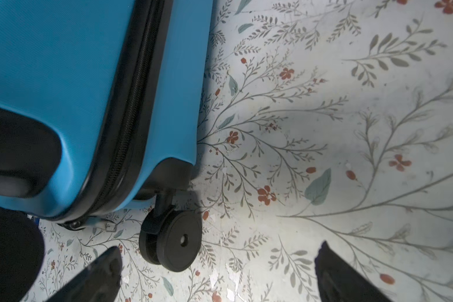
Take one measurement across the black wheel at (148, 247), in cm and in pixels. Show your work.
Physical span: about 3.0 cm
Opposite edges: (147, 233), (150, 263)
Span in the image = sqrt((150 - 147)^2 + (263 - 233)^2) = 30 px
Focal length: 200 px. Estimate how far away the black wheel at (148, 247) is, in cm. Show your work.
Distance = focal length * physical span / span in the image = 200 * 3.0 / 30 = 20.0 cm
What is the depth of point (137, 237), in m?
0.294
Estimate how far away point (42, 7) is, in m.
0.117
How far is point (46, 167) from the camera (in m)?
0.122
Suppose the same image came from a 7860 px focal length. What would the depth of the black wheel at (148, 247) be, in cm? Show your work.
Distance = focal length * physical span / span in the image = 7860 * 3.0 / 30 = 786.0 cm
